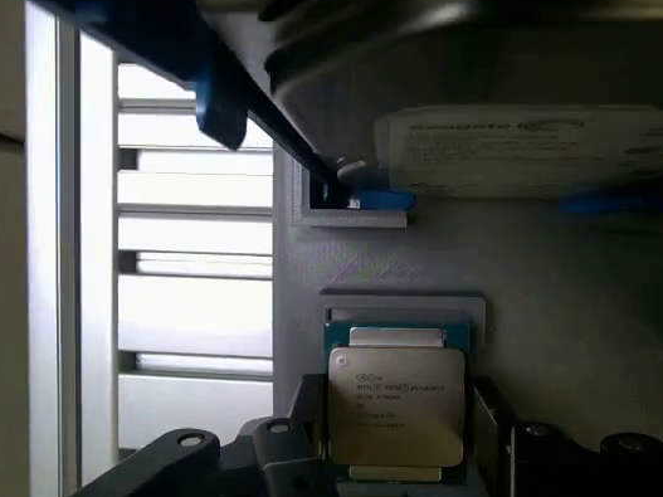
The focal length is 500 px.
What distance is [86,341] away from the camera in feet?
0.641

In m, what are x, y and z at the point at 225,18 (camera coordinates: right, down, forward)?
(-0.008, -0.018, 0.039)

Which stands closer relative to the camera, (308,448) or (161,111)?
(308,448)

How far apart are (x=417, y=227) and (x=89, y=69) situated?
135 millimetres

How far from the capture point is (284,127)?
7.7 cm

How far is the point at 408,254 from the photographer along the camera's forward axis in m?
0.172

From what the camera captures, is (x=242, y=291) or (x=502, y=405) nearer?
(x=502, y=405)

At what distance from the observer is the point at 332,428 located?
0.142 m

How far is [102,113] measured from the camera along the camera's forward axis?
18.9 centimetres

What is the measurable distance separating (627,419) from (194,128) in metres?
0.188

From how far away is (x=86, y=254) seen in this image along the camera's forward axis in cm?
19.4

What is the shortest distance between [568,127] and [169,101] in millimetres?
160

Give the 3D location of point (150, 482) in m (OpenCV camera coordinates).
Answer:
(-0.031, 0.040, 0.087)

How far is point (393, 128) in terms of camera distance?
65mm

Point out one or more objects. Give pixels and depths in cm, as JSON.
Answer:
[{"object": "cpu", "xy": [395, 404], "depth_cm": 14.1}, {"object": "silver hard drive", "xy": [557, 150], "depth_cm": 7.8}]

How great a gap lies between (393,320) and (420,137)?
10.1cm

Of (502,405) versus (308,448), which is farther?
(502,405)

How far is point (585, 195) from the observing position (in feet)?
0.497
